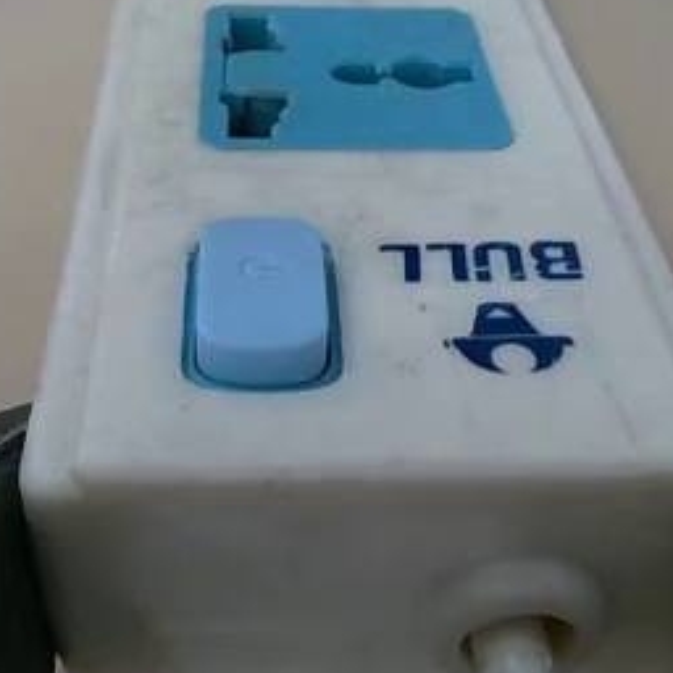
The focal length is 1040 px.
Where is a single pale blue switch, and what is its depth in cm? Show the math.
Position in the image: (261, 306)
Opposite edges: (185, 304), (335, 304)
Apparent span = 335 - 185 = 150 px
Physical span ≈ 1.2 cm
Distance = focal length · physical span / apparent span = 1040 · 1.2 / 150 = 8.3 cm
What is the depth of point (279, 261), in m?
0.086
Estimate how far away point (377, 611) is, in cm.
8.3
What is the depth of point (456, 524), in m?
0.077
